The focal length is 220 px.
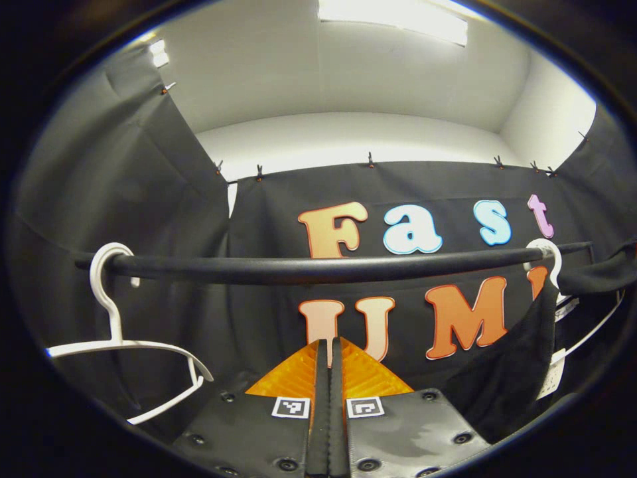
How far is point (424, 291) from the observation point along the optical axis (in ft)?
2.036

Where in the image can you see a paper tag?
(552, 380)

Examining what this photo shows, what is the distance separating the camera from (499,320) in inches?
19.70

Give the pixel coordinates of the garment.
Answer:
(515, 372)

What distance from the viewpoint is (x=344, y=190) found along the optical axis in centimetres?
92.9

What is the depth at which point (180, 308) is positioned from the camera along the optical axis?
1.514ft

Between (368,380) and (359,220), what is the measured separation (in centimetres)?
77.1

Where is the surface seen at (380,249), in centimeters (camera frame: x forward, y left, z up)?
(73.9, -22.3, -4.5)

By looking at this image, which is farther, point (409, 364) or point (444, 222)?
point (444, 222)

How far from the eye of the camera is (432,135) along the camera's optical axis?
1.721m

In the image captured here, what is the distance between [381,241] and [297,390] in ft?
2.382

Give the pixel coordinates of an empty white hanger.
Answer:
(124,345)

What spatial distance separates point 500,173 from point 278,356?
1337 millimetres

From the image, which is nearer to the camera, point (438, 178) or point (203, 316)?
point (203, 316)

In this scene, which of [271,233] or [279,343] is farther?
[271,233]

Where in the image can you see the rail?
(316,269)

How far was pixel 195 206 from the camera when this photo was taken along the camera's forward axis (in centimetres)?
66.6

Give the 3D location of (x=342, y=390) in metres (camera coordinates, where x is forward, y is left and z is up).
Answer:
(0.072, -0.010, -0.077)

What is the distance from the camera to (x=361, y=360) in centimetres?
10.1

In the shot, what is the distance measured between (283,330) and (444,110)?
2821mm

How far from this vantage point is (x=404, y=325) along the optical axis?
0.596 meters
